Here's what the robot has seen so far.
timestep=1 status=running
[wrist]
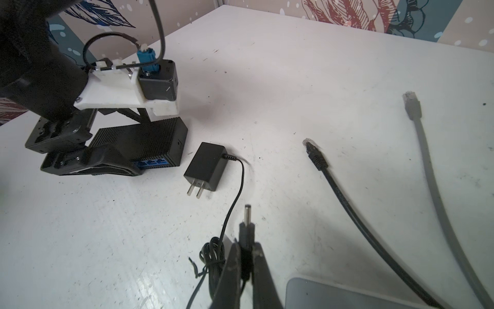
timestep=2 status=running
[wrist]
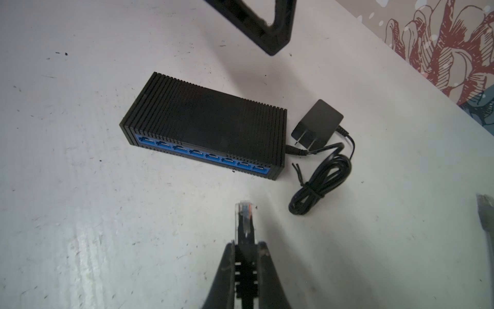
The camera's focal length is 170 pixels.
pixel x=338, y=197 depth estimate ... 176mm
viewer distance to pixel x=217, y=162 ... 161mm
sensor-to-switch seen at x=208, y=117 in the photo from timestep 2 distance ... 160mm
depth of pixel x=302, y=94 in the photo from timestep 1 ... 282mm
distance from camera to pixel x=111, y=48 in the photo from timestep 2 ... 213mm
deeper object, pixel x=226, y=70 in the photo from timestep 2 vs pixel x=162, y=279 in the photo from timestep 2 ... Pixel x=226, y=70 in the photo from timestep 2
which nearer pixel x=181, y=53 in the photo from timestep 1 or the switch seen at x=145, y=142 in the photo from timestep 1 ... The switch seen at x=145, y=142 in the photo from timestep 1
